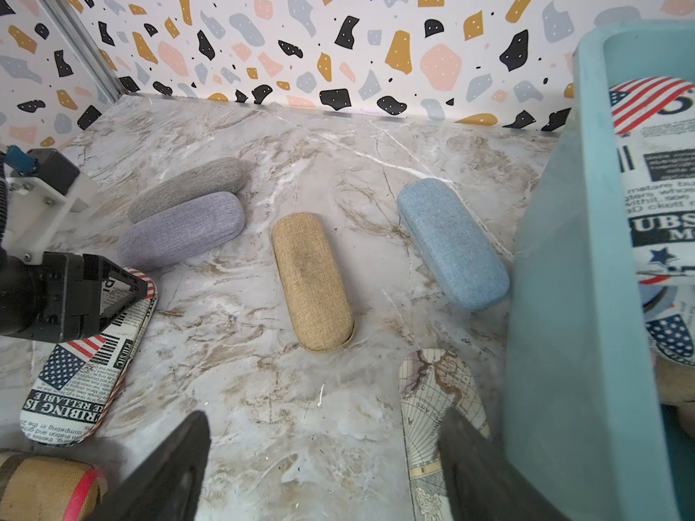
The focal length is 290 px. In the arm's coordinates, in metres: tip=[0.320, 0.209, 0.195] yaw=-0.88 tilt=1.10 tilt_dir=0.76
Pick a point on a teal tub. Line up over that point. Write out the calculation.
Teal tub: pixel (572, 361)
Going straight down, the gripper lands at: (356, 464)
Offset right in the image ~ 0.110 m
Offset up in the image ~ 0.031 m
Image right, in the arm's axes = (cos(yaw), sin(yaw)) = (cos(-0.88), sin(-0.88)) = (0.637, -0.771)
Image up, in the arm's axes = (-sin(yaw), cos(yaw)) = (0.771, 0.637)
Move = offset right * image right + offset up * image up = 0.110 * (0.637, -0.771) + 0.031 * (0.771, 0.637) = (0.094, -0.065) m
Target = tip + move = (0.320, 0.209) + (0.094, -0.065) = (0.414, 0.144) m
Length of the move = sqrt(0.094**2 + (-0.065)**2) = 0.114 m
Lined up already (within 0.02 m)? 0.114 >= 0.02, so no
